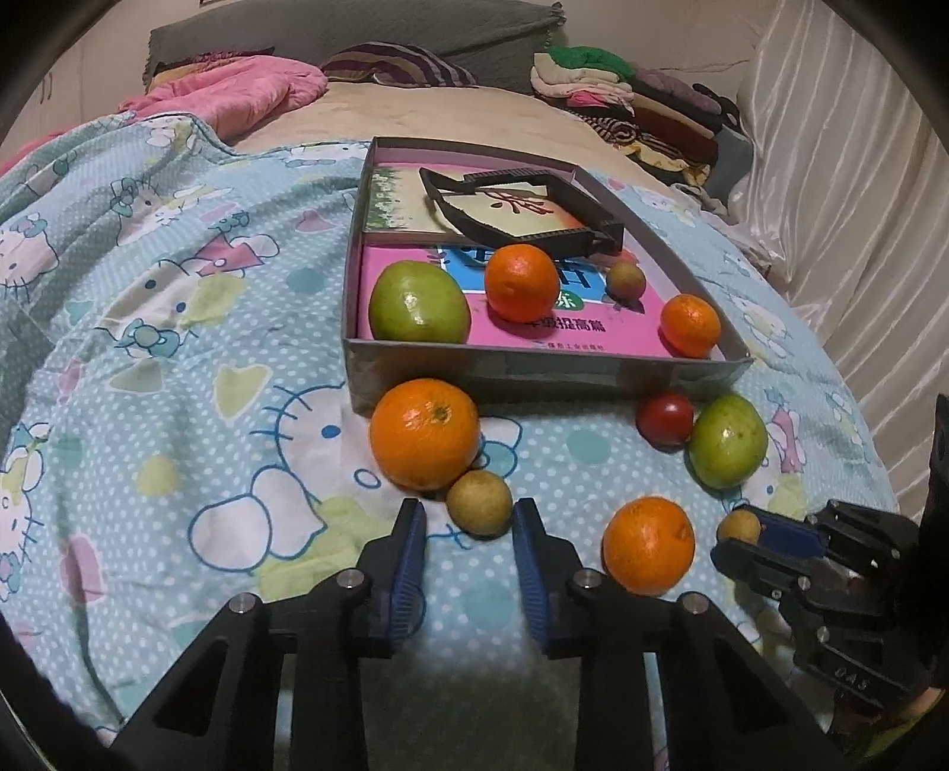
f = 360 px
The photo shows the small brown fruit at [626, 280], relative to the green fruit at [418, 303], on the right.
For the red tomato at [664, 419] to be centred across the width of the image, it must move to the left.
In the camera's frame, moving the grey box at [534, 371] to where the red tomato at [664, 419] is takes 2.8 inches to the right, 0.8 inches down and 0.8 inches forward.
